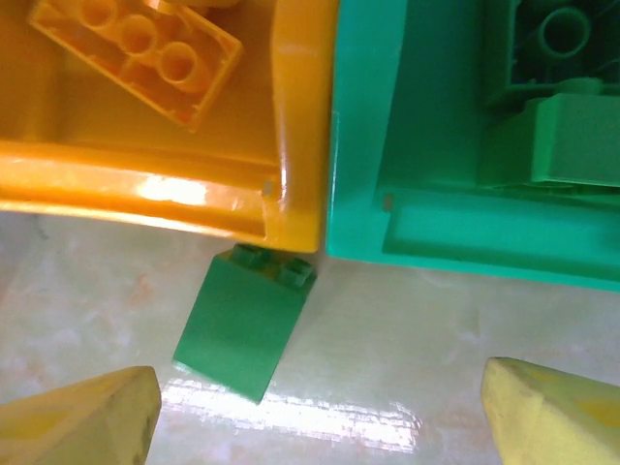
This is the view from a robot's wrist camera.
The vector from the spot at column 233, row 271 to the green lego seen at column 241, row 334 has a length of 2cm.
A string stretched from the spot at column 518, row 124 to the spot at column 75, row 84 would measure 15cm.
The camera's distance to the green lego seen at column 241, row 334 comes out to 12cm.
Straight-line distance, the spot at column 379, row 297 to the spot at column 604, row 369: 8cm.
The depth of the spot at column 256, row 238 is 11cm.
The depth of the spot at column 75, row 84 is 14cm.
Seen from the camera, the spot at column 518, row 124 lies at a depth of 10cm.
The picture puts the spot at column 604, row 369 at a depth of 13cm.
